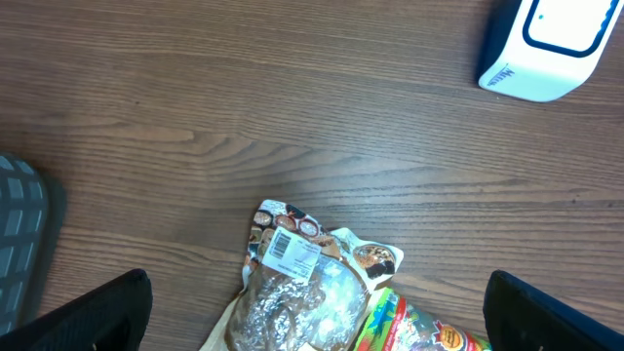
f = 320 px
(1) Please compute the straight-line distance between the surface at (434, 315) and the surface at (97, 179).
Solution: 15.6 inches
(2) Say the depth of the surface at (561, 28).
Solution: 11.6 inches
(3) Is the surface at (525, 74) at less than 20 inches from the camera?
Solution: yes
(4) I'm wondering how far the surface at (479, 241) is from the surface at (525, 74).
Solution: 7.0 inches
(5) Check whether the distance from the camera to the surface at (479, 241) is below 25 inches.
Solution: yes
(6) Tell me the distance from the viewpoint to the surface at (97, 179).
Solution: 13.6 inches
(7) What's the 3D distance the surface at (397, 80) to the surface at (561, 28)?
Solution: 6.1 inches
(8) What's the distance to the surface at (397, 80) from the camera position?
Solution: 14.2 inches
